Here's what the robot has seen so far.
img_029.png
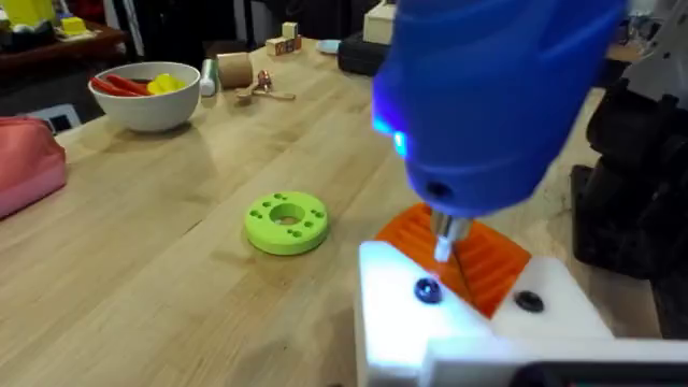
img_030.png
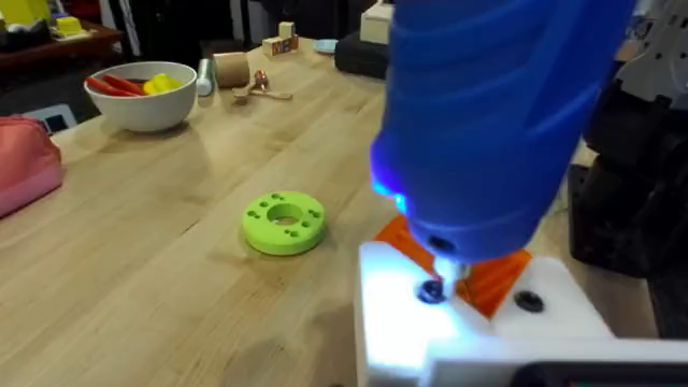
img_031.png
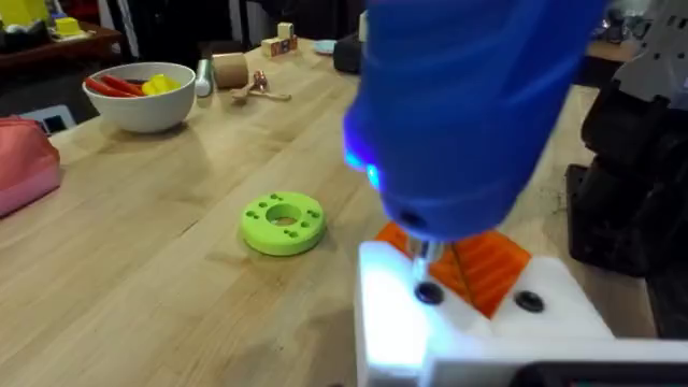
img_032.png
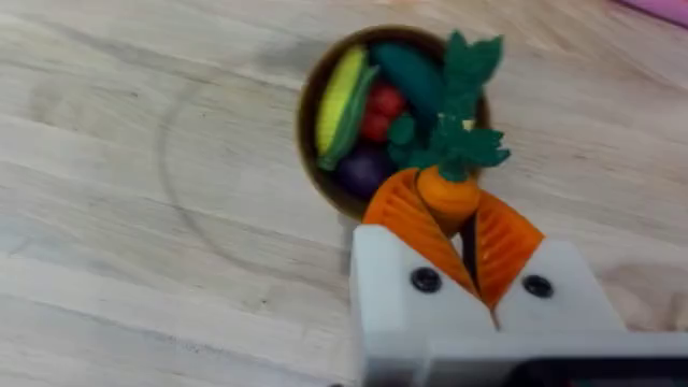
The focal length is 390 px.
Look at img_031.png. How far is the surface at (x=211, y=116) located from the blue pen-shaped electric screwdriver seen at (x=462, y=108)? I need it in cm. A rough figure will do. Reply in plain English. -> 63 centimetres
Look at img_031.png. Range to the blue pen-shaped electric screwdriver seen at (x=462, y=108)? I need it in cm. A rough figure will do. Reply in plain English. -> 8 centimetres from the camera.
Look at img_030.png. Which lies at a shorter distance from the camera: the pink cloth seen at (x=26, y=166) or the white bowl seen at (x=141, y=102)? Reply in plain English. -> The pink cloth is closer to the camera.
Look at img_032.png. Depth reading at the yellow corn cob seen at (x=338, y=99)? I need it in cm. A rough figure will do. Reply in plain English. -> Estimated at 30 centimetres.
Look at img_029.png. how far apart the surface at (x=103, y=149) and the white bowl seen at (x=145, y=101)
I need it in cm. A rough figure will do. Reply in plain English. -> Close to 10 centimetres.
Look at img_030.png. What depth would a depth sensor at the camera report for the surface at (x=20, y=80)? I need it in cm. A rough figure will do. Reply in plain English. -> 183 centimetres or so.
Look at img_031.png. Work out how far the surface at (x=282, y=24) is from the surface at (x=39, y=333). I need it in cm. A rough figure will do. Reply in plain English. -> Somewhere around 80 centimetres.
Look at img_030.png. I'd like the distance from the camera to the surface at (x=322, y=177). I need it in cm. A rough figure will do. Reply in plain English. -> Looks like 51 centimetres.
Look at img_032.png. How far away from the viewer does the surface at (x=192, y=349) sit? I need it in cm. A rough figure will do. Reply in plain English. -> About 40 centimetres from the camera.
